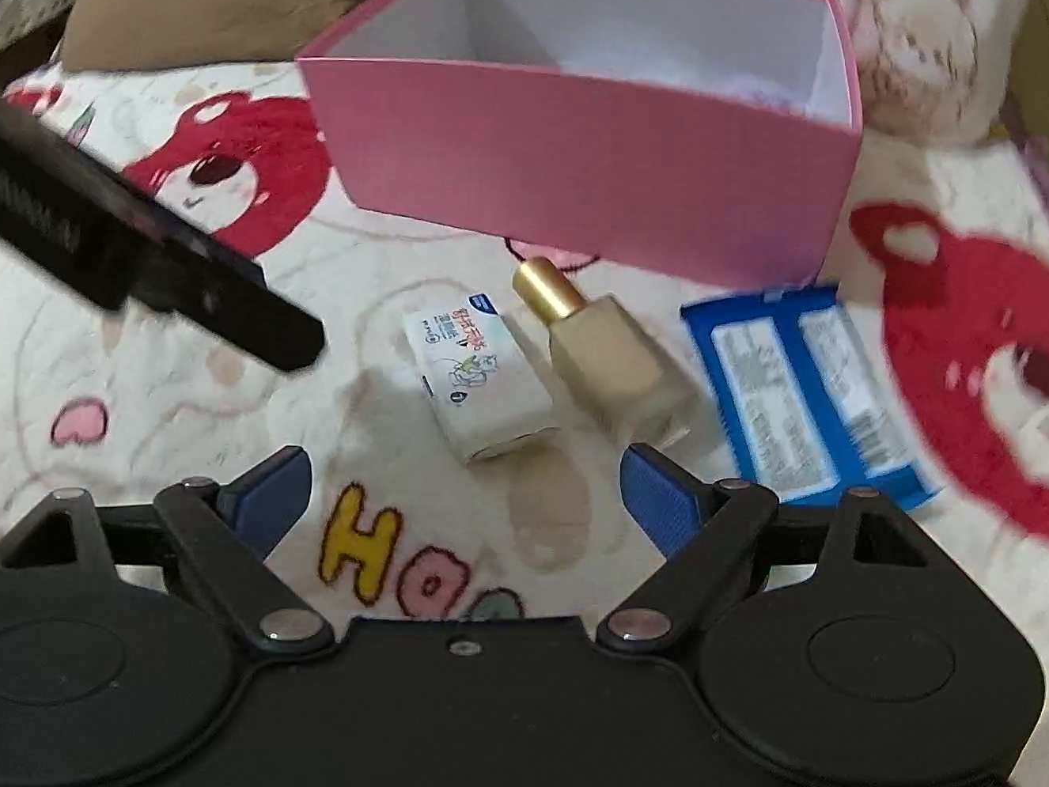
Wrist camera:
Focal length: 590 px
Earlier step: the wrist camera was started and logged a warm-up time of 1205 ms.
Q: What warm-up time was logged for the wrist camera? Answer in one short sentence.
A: The logged warm-up time was 1205 ms.
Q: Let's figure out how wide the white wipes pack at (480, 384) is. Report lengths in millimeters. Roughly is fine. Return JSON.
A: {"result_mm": 41}
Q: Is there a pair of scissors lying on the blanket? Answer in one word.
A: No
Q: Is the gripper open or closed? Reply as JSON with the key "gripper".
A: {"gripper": "open"}
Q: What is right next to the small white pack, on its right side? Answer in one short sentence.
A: A beige bottle with a gold cap is right next to the white pack.
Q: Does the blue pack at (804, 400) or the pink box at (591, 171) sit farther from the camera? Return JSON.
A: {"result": "pink box"}
